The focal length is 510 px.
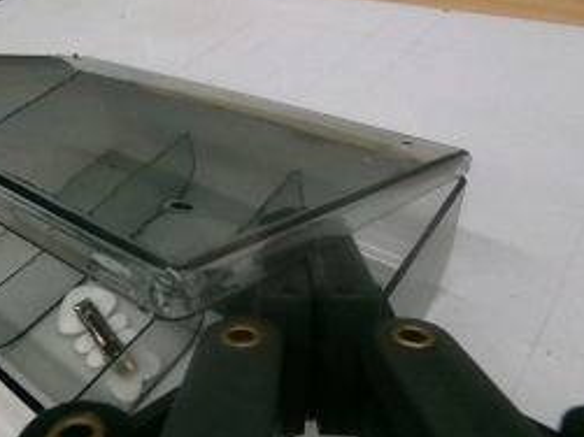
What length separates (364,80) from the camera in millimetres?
291

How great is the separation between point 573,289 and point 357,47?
20.1 cm

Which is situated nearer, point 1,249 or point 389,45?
point 1,249

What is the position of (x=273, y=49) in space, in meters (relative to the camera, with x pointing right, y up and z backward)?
(-0.013, 0.108, -0.331)

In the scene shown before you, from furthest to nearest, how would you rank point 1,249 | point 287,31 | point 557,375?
point 287,31, point 1,249, point 557,375

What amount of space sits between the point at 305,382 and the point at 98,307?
5.21 inches

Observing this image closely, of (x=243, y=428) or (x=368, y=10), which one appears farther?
(x=368, y=10)

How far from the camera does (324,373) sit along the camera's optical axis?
0.247ft

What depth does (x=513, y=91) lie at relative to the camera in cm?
26.7

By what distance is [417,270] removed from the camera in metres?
0.132

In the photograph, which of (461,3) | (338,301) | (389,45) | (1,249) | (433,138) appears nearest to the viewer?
(338,301)

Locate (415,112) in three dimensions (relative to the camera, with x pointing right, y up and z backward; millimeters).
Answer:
(61, 53, -261)

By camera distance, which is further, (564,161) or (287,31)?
(287,31)

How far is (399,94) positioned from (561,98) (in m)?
0.077

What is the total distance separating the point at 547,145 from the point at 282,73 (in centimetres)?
15.1

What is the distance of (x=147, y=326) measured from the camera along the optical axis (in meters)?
0.177

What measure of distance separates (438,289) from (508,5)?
0.951ft

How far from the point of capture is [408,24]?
1.101 feet

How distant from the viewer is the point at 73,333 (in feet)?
0.588

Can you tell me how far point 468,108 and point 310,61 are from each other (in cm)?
10.2

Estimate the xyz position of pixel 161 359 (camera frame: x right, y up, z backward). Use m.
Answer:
(-0.045, -0.048, -0.168)

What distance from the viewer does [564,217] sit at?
0.656 feet

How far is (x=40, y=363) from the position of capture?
17.1 cm
